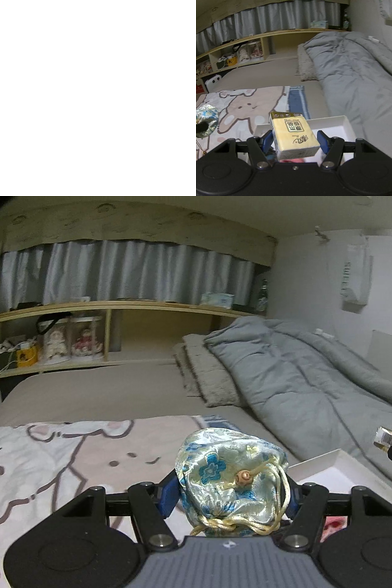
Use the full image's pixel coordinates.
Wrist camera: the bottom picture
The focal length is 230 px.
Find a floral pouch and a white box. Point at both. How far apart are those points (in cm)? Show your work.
Floral pouch: at (232, 478), depth ≈ 12.7 cm
White box: at (337, 457), depth ≈ 49.1 cm
Offset in the image plane ≈ 25.5 cm
Depth offset = 49.1 - 12.7 = 36.4 cm
Straight-line distance = √(offset in the image plane² + depth offset²) = √(25.5² + 36.4²) = 44.4 cm
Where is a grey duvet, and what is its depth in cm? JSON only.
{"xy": [306, 380], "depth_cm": 72.6}
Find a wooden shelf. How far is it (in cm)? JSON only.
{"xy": [113, 307], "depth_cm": 81.2}
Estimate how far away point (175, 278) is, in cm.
111.4
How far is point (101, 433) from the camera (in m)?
0.485
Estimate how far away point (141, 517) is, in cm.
7.2
